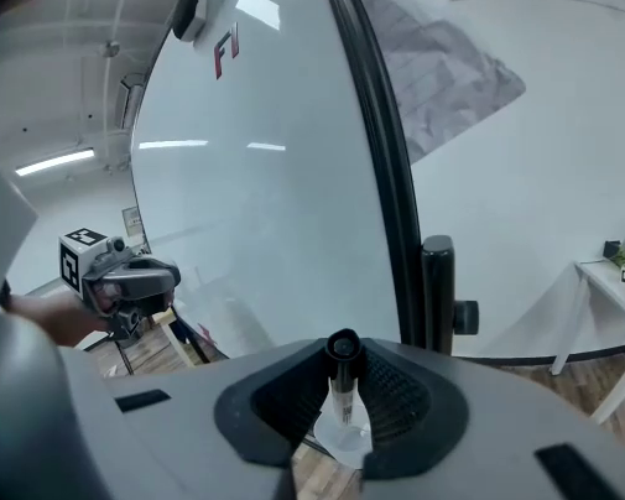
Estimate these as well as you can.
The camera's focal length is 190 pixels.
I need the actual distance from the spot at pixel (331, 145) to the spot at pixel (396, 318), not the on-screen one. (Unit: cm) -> 14.4 centimeters
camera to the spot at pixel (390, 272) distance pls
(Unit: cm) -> 12.8 centimeters
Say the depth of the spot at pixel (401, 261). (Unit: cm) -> 11.4 centimeters
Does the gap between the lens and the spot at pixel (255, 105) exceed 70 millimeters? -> yes
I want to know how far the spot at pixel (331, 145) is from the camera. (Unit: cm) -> 12.3 centimeters
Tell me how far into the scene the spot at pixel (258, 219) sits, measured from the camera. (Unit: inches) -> 7.9 inches
